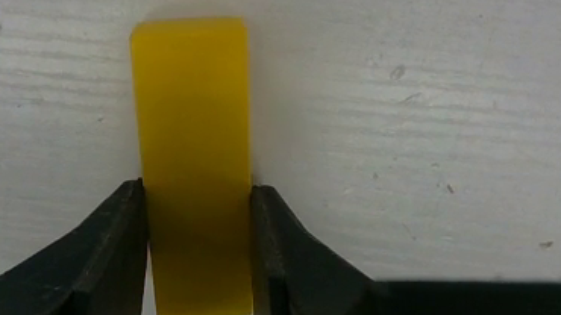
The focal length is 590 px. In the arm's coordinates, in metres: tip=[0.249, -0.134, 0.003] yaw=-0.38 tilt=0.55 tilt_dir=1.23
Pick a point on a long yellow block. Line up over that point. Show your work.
Long yellow block: pixel (194, 153)
Where the gripper would land: (193, 226)
Gap right in the image ~ 0.001 m
Gap up in the image ~ 0.022 m
Image right, in the arm's axes = (cos(yaw), sin(yaw)) = (cos(-0.38), sin(-0.38)) = (0.929, -0.371)
Image up, in the arm's axes = (-sin(yaw), cos(yaw)) = (0.371, 0.929)
Move = gap right * image right + gap up * image up = 0.001 * (0.929, -0.371) + 0.022 * (0.371, 0.929) = (0.009, 0.020) m
Target = tip + move = (0.249, -0.134) + (0.009, 0.020) = (0.258, -0.114) m
Distance to move = sqrt(0.009**2 + 0.020**2) = 0.022 m
Lined up to begin with (within 0.02 m)? 0.022 >= 0.02, so no
